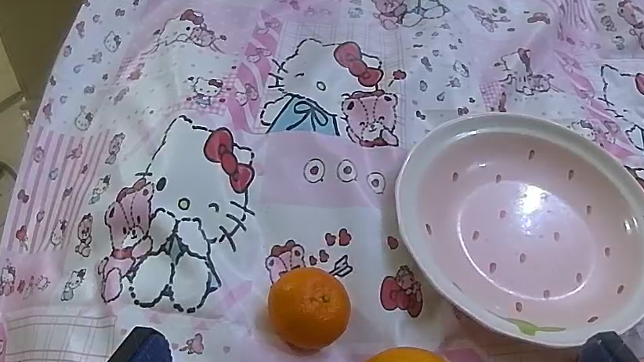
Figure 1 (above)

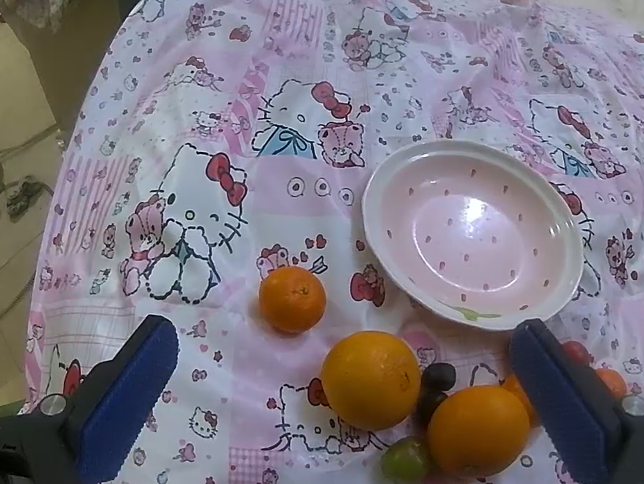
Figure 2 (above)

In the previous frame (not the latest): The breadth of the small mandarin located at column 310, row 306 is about 5 cm.
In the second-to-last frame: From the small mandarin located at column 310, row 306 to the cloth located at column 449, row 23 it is 34 cm.
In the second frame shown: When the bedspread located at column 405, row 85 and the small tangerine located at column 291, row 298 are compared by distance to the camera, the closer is the small tangerine.
